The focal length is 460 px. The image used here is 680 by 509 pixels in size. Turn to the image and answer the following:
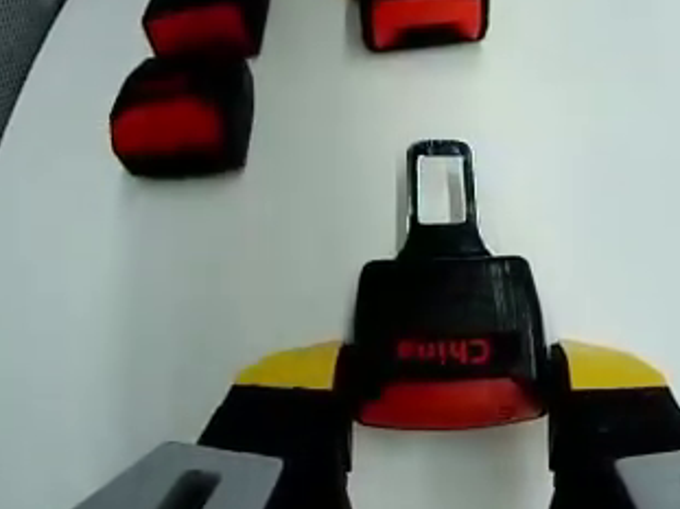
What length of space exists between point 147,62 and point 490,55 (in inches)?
5.65

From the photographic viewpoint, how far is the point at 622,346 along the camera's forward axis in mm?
129

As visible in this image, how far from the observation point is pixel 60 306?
0.536 feet

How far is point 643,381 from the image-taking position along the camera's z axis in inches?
3.24

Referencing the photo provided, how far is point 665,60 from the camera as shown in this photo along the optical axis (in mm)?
162

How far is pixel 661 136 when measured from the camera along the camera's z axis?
15.0 cm

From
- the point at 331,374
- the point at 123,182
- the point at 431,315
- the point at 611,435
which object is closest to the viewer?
the point at 611,435

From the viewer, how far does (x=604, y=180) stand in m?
0.15

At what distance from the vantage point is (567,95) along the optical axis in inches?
6.43

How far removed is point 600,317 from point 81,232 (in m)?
0.20

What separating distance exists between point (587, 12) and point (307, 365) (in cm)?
20.2

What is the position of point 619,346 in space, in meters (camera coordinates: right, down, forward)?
(0.087, 0.034, 0.129)

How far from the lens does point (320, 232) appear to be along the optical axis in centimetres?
15.9

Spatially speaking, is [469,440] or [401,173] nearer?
[469,440]

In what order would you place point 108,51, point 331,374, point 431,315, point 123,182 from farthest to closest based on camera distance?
point 108,51 → point 123,182 → point 431,315 → point 331,374

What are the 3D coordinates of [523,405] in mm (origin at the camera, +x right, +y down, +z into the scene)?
(45, 41, 109)

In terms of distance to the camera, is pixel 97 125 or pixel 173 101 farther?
pixel 97 125

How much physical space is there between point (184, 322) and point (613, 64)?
0.20m

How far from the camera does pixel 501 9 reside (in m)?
0.18

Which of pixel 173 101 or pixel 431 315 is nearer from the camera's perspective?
pixel 431 315

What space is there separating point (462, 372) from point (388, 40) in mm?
130

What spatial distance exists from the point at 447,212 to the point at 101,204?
139mm

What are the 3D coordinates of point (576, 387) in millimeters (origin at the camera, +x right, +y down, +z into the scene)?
(48, 31, 87)
